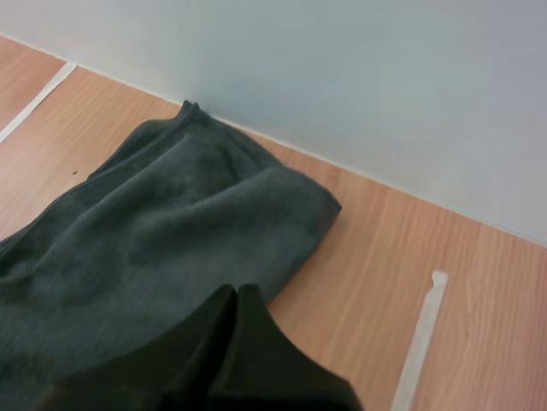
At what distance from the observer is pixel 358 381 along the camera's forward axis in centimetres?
23.4

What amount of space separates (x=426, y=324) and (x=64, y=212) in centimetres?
30.2

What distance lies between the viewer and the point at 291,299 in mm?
260

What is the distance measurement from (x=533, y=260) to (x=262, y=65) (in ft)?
0.859

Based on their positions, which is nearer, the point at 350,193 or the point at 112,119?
the point at 350,193

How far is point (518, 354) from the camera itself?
235mm

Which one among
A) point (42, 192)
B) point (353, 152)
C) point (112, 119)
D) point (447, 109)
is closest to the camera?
point (447, 109)

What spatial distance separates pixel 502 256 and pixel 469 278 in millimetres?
35

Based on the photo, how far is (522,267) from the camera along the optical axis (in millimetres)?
260

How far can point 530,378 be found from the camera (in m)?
0.229

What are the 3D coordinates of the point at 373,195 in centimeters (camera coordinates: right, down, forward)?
(8.6, -1.1, 29.4)

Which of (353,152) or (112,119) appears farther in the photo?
(112,119)

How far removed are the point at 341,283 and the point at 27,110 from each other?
377 mm

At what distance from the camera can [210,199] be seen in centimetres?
25.3

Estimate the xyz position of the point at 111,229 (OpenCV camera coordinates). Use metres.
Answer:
(-0.135, 0.018, 0.268)

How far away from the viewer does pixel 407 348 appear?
24.1cm

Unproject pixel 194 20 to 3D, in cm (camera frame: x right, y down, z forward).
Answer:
(-5.9, -13.4, 23.4)

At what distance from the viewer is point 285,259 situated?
0.247 m

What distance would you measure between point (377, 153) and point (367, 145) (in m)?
0.011

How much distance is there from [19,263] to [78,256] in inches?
2.05

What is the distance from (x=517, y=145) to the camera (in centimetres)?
19.9

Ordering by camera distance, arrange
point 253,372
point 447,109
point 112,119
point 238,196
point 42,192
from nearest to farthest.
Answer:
point 253,372 < point 447,109 < point 238,196 < point 42,192 < point 112,119

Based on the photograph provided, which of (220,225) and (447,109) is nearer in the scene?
(447,109)
